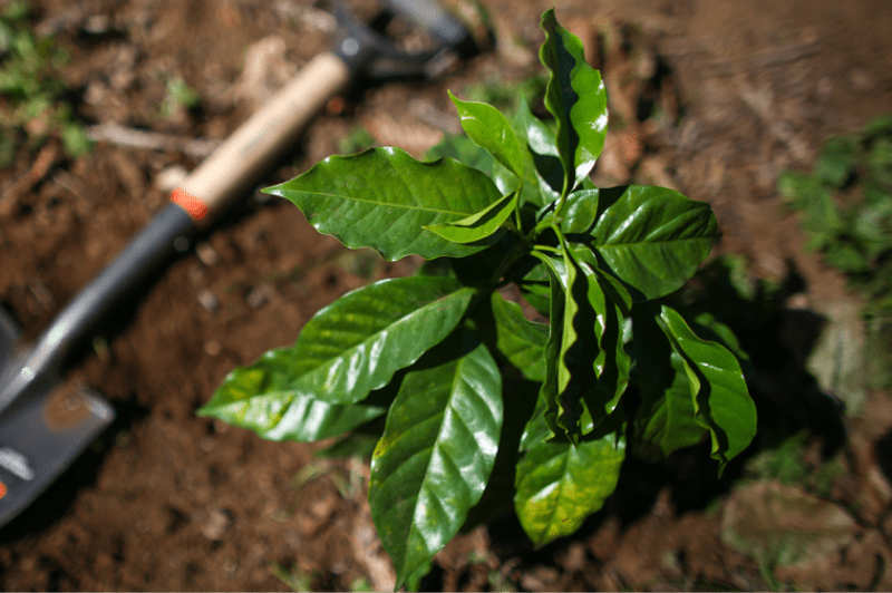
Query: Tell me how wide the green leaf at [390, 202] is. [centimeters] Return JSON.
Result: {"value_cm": 6.2}
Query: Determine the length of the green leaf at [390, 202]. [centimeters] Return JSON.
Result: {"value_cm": 12.9}
